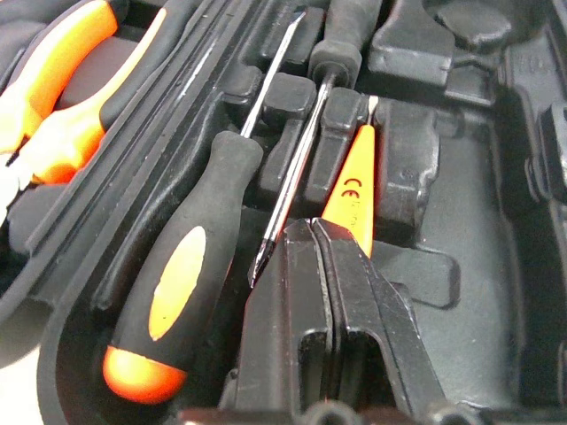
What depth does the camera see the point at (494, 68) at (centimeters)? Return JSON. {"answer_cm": 15.1}
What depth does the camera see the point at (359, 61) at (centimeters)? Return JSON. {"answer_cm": 14.1}
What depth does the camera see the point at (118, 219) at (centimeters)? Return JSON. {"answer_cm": 9.6}
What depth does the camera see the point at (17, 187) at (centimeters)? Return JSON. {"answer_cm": 10.3}
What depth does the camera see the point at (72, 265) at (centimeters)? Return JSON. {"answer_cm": 8.9}
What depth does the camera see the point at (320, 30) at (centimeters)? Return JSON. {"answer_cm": 16.7}
